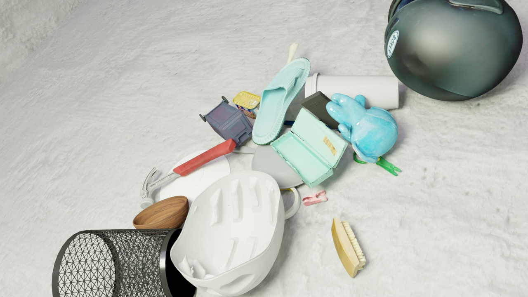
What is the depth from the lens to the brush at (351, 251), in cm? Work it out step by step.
Opposite edges: (333, 218), (358, 271)
Real size across the line of sight ≈ 11.9 cm
Apparent size = √((358 − 333)² + (271 − 218)²) = 59 px
Focal length ≈ 380 px
Depth = focal length × real size / apparent size = 380 × 11.9 / 59 = 76.6 cm
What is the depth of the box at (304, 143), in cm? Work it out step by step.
Opposite edges: (285, 133), (332, 174)
Real size across the line of sight ≈ 14.9 cm
Apparent size = √((332 − 285)² + (174 − 133)²) = 62 px
Depth = focal length × real size / apparent size = 380 × 14.9 / 62 = 91.3 cm
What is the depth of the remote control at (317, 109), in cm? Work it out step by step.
Opposite edges: (302, 100), (337, 128)
Real size across the line of sight ≈ 11.0 cm
Apparent size = √((337 − 302)² + (128 − 100)²) = 45 px
Depth = focal length × real size / apparent size = 380 × 11.0 / 45 = 92.9 cm
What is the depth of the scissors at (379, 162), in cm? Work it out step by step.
Opposite edges: (353, 153), (401, 171)
Real size across the line of sight ≈ 12.1 cm
Apparent size = √((401 − 353)² + (171 − 153)²) = 51 px
Depth = focal length × real size / apparent size = 380 × 12.1 / 51 = 90.2 cm
